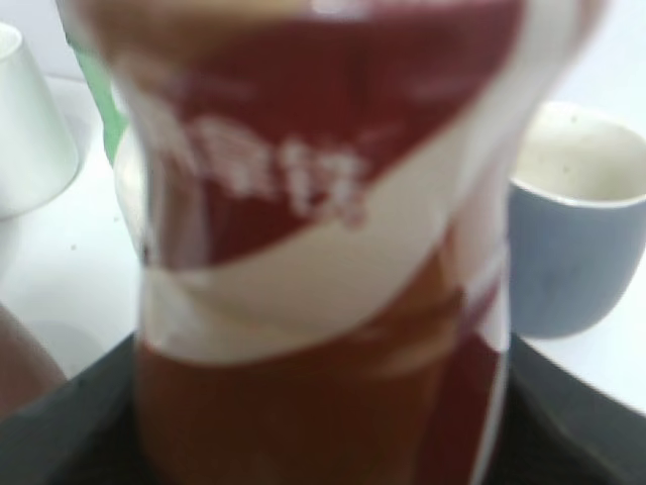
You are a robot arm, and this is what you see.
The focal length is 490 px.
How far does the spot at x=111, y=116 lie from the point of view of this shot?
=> 10.7 in.
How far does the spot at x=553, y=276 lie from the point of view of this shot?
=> 7.9 in.
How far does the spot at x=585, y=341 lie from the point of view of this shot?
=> 9.3 in.
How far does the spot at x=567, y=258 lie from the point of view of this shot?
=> 7.6 in.
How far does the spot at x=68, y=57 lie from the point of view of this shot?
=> 16.5 in.
